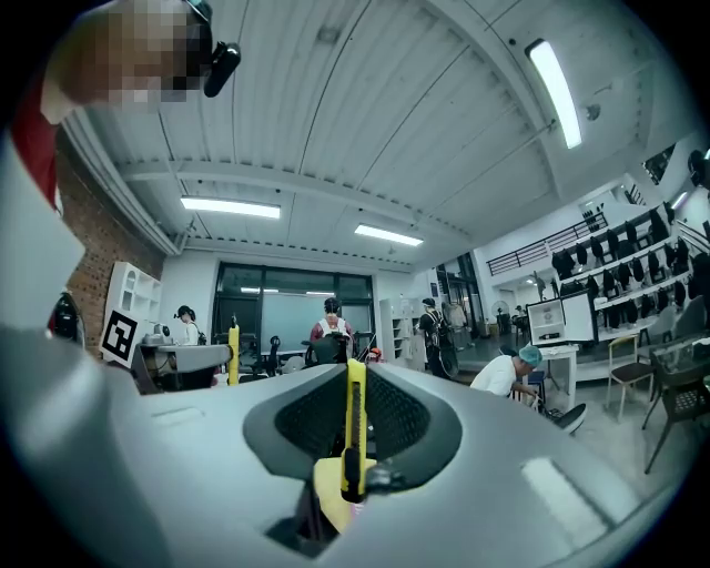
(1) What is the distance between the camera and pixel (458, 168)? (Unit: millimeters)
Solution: Approximately 1550 mm.
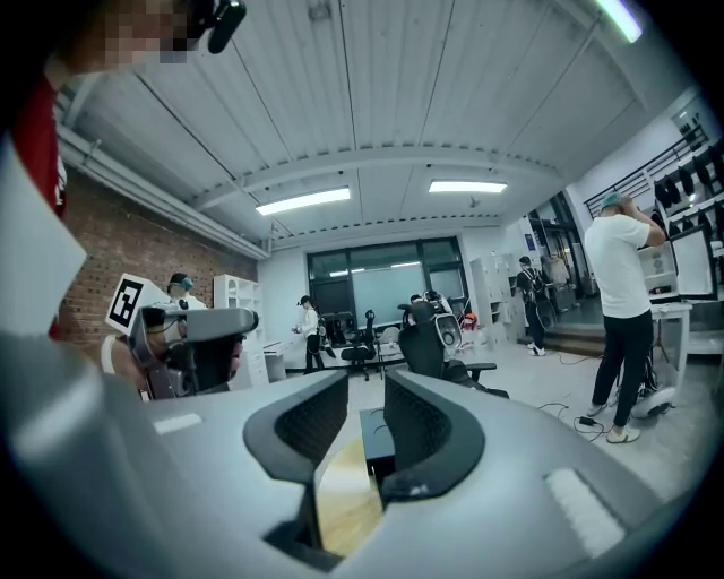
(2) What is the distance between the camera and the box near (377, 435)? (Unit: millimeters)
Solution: Approximately 396 mm.
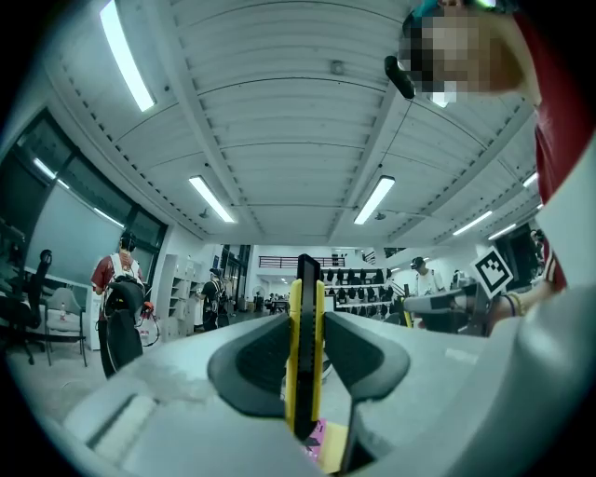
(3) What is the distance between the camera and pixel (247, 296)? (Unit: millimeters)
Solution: Approximately 5050 mm.
